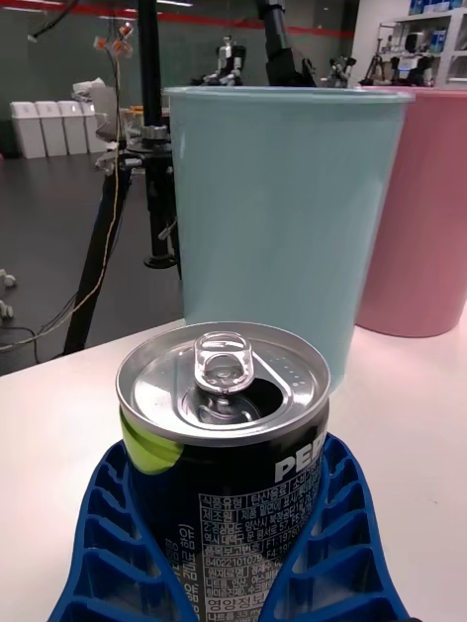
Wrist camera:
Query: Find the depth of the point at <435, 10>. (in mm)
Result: about 6016 millimetres
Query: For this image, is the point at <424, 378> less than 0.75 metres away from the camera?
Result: yes
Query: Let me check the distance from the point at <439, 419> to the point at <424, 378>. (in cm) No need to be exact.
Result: about 5 centimetres
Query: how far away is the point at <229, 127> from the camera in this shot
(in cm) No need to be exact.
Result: about 21 centimetres
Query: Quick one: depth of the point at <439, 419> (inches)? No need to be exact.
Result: about 12 inches
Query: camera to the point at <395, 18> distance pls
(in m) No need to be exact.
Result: about 6.53 metres
